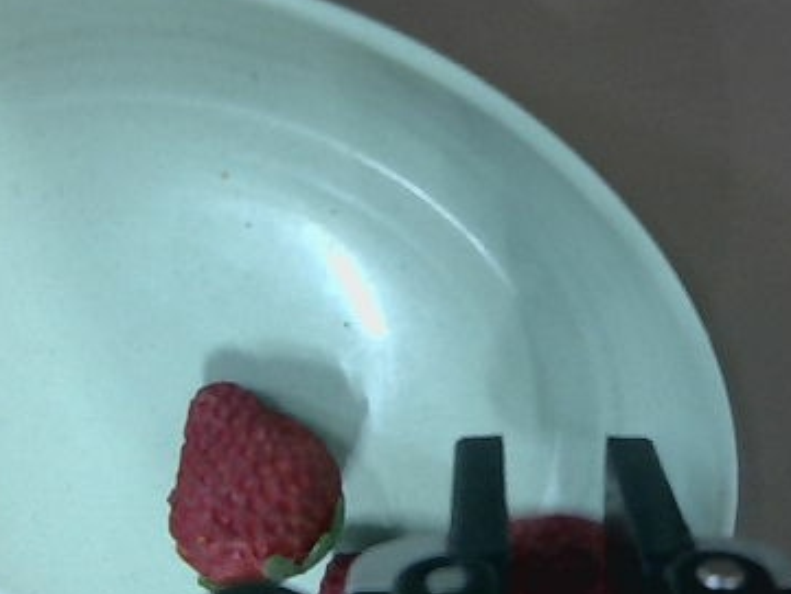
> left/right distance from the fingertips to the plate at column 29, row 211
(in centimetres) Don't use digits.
left by nine centimetres
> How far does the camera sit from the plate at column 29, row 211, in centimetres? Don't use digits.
eighteen centimetres
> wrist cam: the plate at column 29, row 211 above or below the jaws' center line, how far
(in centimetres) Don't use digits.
up by four centimetres
